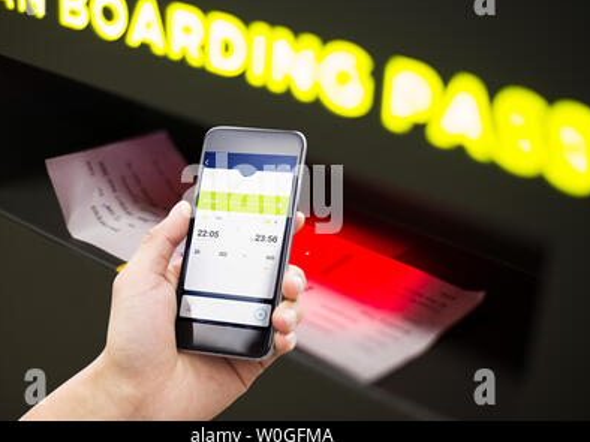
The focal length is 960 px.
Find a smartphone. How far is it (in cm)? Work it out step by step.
Location: (238, 240)
Opposite edges: (217, 354), (259, 129)
Span in pixels = √((259 - 217)² + (354 - 129)²) = 229 px
Real span ≈ 13.3 cm
Distance from the camera = focal length × real span / span in pixels = 960 × 13.3 / 229 = 55.8 cm
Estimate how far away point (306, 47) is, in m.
0.522
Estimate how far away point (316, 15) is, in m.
0.515
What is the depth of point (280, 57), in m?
0.534
